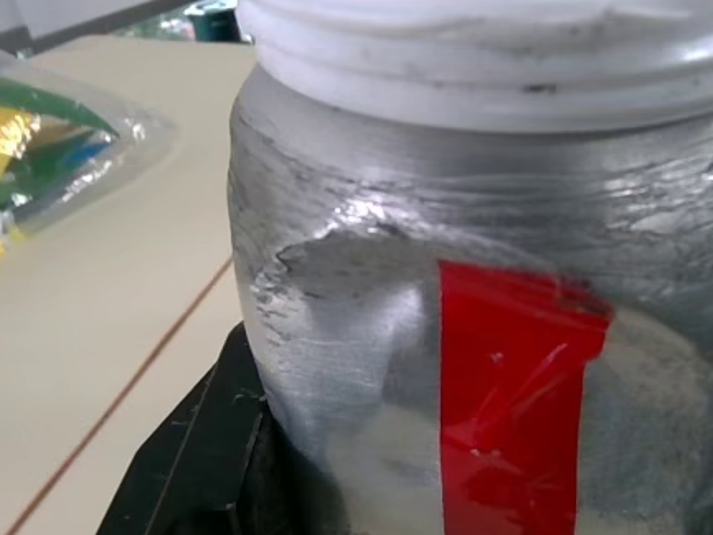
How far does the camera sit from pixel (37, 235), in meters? 0.388 m
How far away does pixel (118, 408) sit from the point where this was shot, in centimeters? 27.1 cm
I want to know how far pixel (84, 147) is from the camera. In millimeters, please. 401 mm
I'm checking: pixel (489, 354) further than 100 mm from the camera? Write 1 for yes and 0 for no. 0
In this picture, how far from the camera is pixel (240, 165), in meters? 0.061 m
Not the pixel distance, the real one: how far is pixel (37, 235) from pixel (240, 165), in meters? 0.369 m
